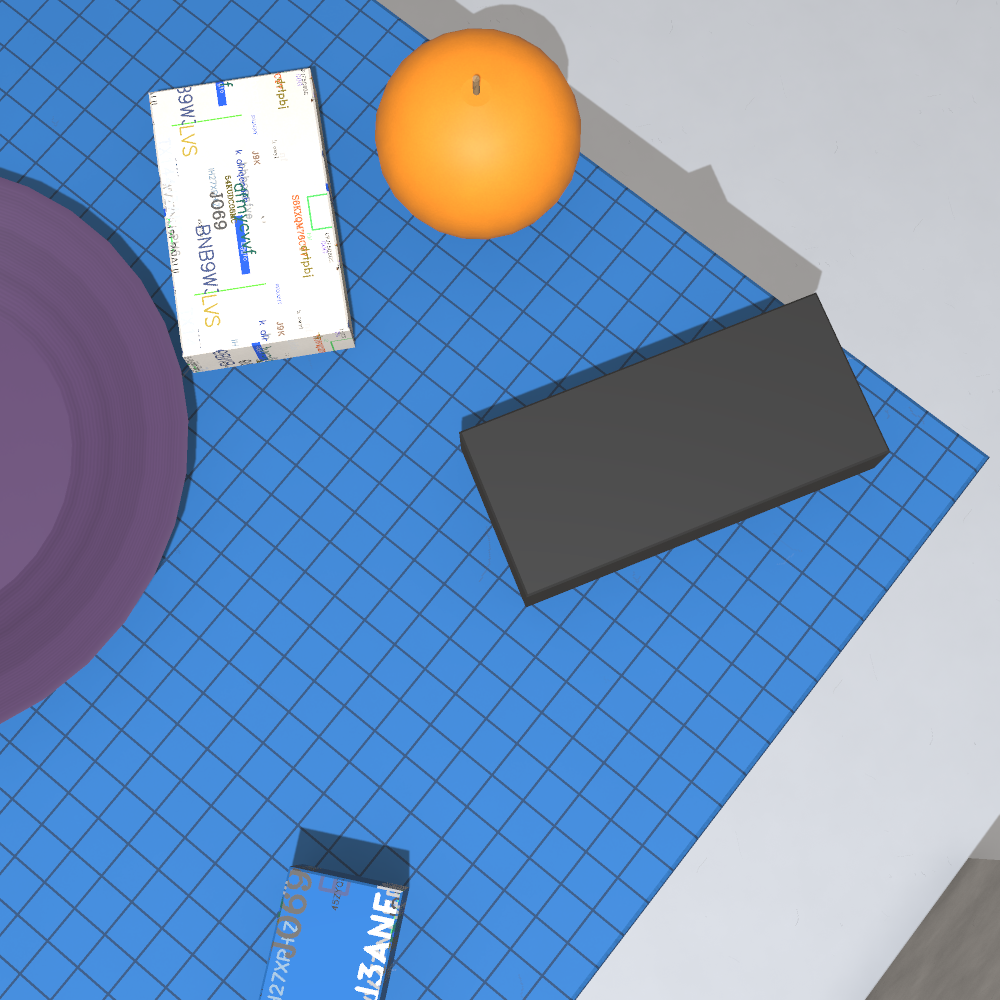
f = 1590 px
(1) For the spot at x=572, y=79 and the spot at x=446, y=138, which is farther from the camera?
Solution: It would be the spot at x=572, y=79.
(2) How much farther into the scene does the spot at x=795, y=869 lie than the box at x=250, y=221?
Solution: The gap is 796 mm.
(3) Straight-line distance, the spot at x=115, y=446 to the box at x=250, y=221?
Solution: I get 99 mm.
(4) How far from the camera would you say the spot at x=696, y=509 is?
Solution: It's 573 mm away.
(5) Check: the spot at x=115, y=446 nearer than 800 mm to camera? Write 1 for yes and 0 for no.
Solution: 1
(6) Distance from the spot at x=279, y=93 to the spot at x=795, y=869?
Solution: It comes to 984 mm.
